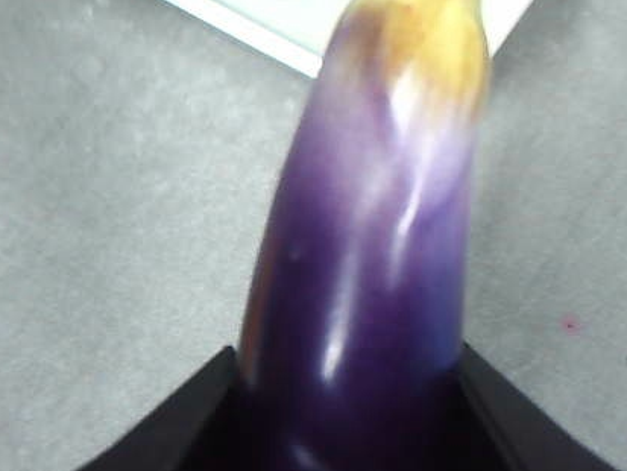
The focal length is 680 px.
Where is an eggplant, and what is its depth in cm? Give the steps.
Location: (349, 331)
Opposite edges: (268, 220), (467, 233)
Apparent size = sqrt((467 - 268)^2 + (233 - 220)^2) = 199 px
True size: about 2.7 cm
Depth = focal length * true size / apparent size = 680 * 2.7 / 199 = 9.2 cm
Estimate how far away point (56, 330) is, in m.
0.340
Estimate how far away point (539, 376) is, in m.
0.371
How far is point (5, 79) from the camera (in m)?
0.377
